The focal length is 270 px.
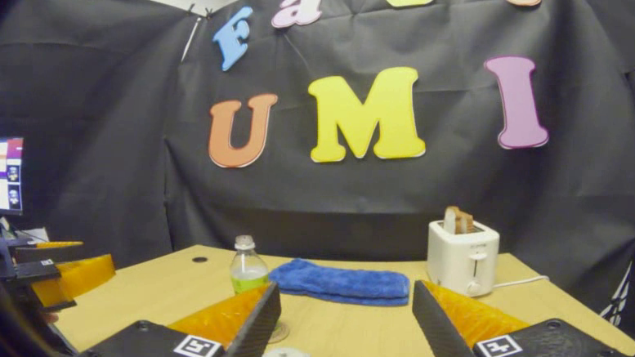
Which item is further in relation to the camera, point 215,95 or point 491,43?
point 215,95

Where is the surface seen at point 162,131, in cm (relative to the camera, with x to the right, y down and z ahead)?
(-75.2, -24.4, 107.5)

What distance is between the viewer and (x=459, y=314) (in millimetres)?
92

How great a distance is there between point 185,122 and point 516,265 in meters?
1.398

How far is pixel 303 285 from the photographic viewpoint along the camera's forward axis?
57.2cm

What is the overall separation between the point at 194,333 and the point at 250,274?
28.5 cm

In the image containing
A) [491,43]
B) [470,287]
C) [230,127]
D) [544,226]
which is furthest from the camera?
[230,127]

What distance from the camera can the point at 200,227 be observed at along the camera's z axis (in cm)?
103.0

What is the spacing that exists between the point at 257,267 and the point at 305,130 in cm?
60.9

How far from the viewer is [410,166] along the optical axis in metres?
0.713

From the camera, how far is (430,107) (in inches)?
27.04

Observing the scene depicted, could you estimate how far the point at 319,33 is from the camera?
875 millimetres

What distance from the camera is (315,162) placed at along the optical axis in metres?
0.840

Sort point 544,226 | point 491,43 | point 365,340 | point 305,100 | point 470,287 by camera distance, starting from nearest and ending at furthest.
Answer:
point 365,340 < point 470,287 < point 544,226 < point 491,43 < point 305,100

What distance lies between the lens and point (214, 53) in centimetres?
111.0

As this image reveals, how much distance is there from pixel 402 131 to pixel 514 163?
34.7 centimetres

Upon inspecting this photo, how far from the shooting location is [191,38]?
1175 mm

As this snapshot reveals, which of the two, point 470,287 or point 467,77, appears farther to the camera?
point 467,77

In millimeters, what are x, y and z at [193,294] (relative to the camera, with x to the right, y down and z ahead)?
(-316, 323, 534)

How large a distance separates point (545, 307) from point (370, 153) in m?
0.668

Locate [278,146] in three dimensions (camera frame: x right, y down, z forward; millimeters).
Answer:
(-138, -124, 898)

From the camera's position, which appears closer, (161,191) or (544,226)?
(544,226)

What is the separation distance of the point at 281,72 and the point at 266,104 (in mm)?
159
